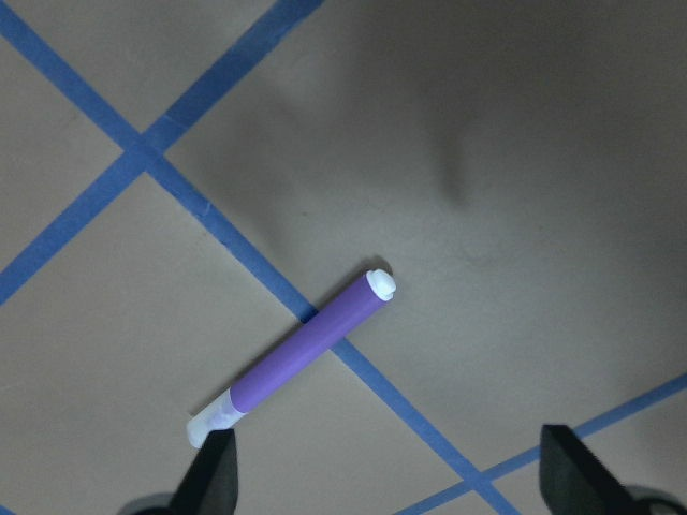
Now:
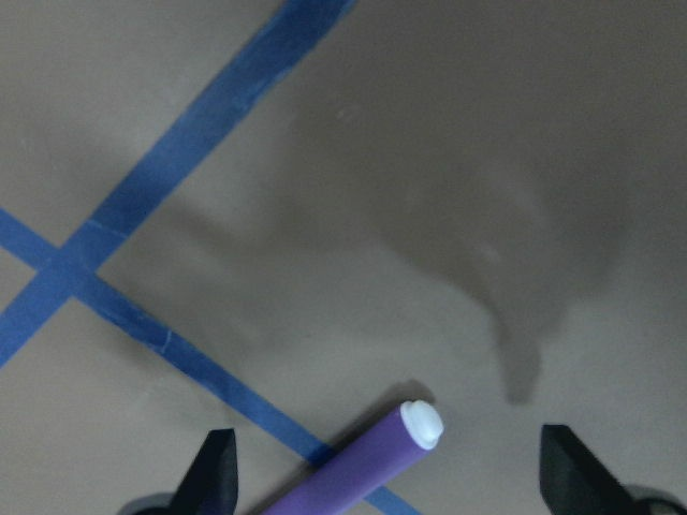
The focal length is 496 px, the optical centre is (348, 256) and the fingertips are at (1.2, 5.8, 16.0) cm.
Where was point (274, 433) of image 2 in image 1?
[274, 293]
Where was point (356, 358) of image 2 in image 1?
[337, 234]
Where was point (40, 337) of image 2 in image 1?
[118, 202]
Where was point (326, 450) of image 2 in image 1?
[312, 310]
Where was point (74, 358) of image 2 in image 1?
[139, 221]
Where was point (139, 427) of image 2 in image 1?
[175, 283]
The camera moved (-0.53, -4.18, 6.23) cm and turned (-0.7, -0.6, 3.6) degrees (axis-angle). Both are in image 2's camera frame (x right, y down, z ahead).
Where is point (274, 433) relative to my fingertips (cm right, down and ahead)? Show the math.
In image 1: (274, 293)
Lens distortion: small
Without the rotation = (274, 293) rotated by (0.7, 0.6, -3.6) degrees = (282, 291)
Parallax in y = 291 − 433 = -142 px
Pixels from centre = 291 − 256 = 35 px
Depth = (focal length × move down − pixels from centre × move ahead) ÷ parallax = (496 × (-4.18) − 35 × 6.23) ÷ (-142) = (-2073.28 − 218.05) ÷ (-142) = -2291.33 ÷ (-142) = 16.1 cm
Right of the camera = (x − centre x) × depth ÷ focal length = (274 − 348) × 16.1 ÷ 496 = -2.4 cm
Down from the camera = (y − centre y) × depth ÷ focal length = (433 − 256) × 16.1 ÷ 496 = 5.7 cm
Offset = (right, down, depth) − fingertips = (-2.4, 5.7, 16.1) − (1.2, 5.8, 16.0) = (-3.6, -0.1, 0.1) cm
Between the fingers? maybe
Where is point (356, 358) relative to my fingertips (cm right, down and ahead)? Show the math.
In image 1: (337, 234)
Lens distortion: small
Without the rotation = (337, 234) rotated by (0.7, 0.6, -3.6) degrees = (341, 229)
Parallax in y = 229 − 358 = -129 px
Pixels from centre = 229 − 256 = -27 px
Depth = (focal length × move down − pixels from centre × move ahead) ÷ parallax = (496 × (-4.18) − (-27) × 6.23) ÷ (-129) = (-2073.28 − (-168.21)) ÷ (-129) = -1905.07 ÷ (-129) = 14.8 cm
Right of the camera = (x − centre x) × depth ÷ focal length = (356 − 348) × 14.8 ÷ 496 = 0.2 cm
Down from the camera = (y − centre y) × depth ÷ focal length = (358 − 256) × 14.8 ÷ 496 = 3.0 cm
Offset = (right, down, depth) − fingertips = (0.2, 3.0, 14.8) − (1.2, 5.8, 16.0) = (-1.0, -2.8, -1.2) cm
Between the fingers? no
